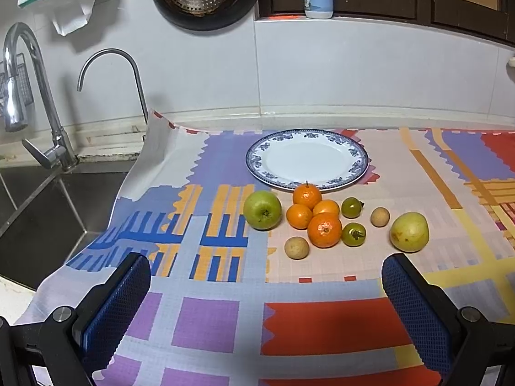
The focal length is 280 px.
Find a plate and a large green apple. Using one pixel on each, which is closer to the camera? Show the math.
Plate: pixel (329, 160), depth ~ 49.9 cm
Large green apple: pixel (263, 208), depth ~ 34.4 cm
Comparison: 34.4 < 49.9
Closer to the camera: large green apple
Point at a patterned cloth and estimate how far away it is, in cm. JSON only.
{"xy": [247, 348], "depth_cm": 22.4}
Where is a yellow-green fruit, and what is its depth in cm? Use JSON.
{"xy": [410, 230], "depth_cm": 28.9}
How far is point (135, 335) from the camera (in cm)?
23.0
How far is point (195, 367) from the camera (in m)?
0.20
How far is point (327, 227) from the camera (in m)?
0.31
